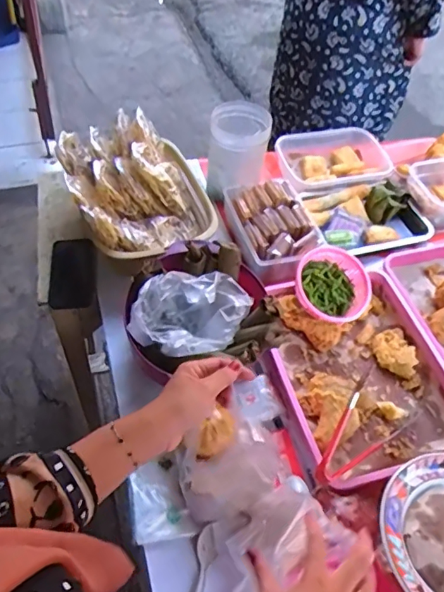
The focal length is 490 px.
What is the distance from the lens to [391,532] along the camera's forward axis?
65.1 cm

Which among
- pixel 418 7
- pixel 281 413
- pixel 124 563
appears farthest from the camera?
pixel 418 7

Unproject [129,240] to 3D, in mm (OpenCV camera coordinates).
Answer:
(-170, -101, 893)

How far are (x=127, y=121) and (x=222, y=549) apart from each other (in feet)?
2.58

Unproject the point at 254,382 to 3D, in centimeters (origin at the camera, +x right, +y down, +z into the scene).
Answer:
(5.2, 14.0, 81.0)

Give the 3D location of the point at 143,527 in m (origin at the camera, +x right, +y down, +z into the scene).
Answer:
(-0.107, 0.313, 0.672)

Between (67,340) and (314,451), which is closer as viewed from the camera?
(314,451)

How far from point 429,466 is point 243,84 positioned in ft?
7.63

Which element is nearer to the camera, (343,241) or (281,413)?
(281,413)

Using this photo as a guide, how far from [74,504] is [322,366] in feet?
1.73

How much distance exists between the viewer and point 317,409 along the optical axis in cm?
80.3

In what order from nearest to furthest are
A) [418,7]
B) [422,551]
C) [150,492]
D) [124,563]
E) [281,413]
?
[124,563], [422,551], [150,492], [281,413], [418,7]

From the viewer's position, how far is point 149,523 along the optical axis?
678 mm

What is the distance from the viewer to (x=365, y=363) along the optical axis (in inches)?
34.60

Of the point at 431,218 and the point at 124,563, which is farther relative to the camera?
the point at 431,218

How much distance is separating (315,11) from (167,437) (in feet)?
4.33

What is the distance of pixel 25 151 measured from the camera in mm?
2313

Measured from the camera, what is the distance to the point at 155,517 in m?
0.69

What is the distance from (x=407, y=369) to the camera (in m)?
0.85

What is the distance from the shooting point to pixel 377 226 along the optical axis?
1062 mm

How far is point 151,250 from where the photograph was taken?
2.943ft

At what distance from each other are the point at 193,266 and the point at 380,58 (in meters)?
1.01

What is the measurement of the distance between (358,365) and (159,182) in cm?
50.3
